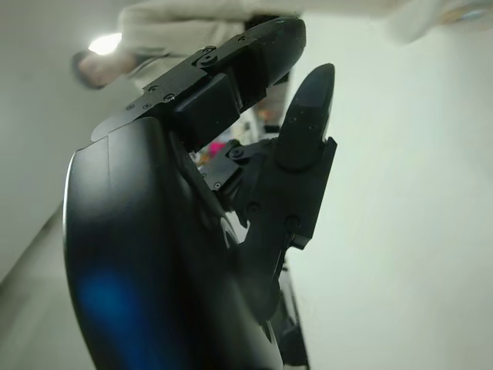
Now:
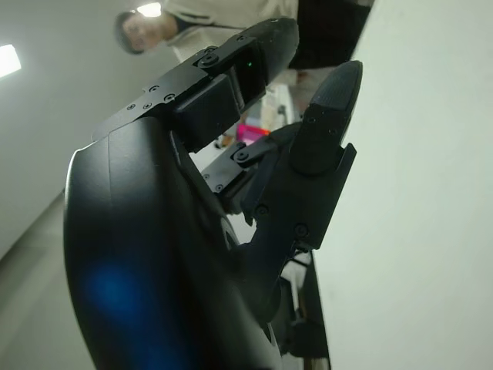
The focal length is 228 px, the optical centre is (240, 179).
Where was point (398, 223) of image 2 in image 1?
[345, 229]
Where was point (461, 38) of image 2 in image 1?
[368, 65]
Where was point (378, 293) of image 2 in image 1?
[339, 295]
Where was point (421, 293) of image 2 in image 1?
[366, 292]
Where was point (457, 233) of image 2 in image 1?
[383, 236]
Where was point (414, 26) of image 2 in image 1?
[337, 54]
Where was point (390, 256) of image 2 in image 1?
[342, 259]
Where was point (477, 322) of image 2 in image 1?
[408, 316]
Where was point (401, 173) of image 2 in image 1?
[342, 183]
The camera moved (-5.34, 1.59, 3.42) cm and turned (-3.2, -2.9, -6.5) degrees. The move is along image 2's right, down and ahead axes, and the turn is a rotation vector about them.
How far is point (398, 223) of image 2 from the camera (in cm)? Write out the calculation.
Match in image 1: (345, 229)
Lens distortion: small
Without the rotation = (345, 229) rotated by (3.2, 2.9, 6.5) degrees = (352, 229)
Parallax in x = 352 - 398 = -46 px
Pixels from centre = 352 - 240 = 112 px
Depth = (focal length * move right - pixels from centre * move ahead) / parallax = (228 * (-5.34) - 112 * 3.42) / (-46) = (-1217.52 - 383.04) / (-46) = -1600.56 / (-46) = 34.8 cm
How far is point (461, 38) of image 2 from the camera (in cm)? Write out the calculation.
Match in image 1: (368, 65)
Lens distortion: too large to triangulate
Estimated depth ≈ 26.1 cm
